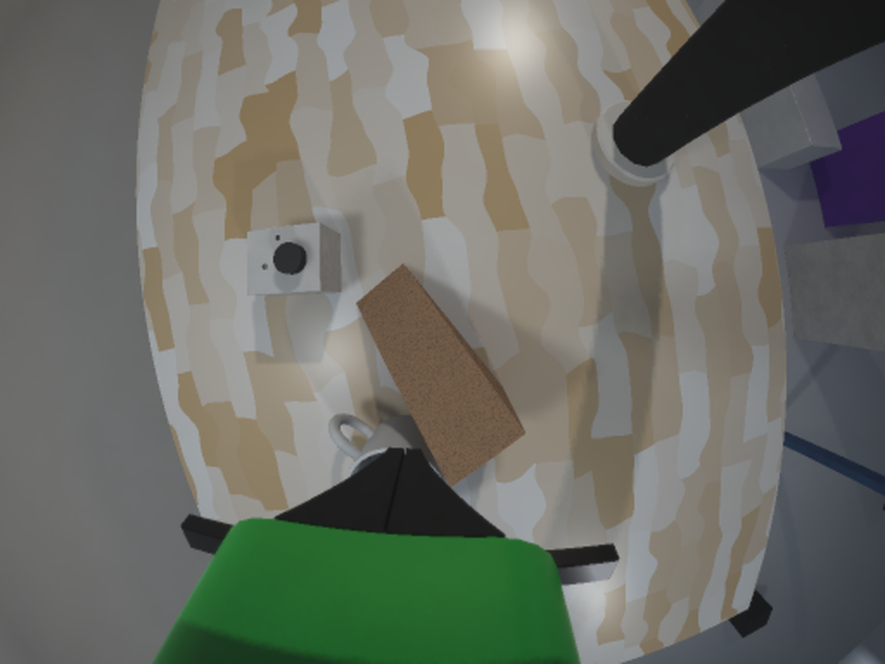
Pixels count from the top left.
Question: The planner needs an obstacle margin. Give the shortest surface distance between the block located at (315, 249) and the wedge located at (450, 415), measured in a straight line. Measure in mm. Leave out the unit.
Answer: 17

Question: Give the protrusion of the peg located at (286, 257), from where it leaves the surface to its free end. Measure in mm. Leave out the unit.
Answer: 12

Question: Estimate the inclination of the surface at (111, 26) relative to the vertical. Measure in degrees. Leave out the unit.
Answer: 0

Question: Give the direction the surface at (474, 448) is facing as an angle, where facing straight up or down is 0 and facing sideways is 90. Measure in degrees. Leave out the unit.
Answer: 42

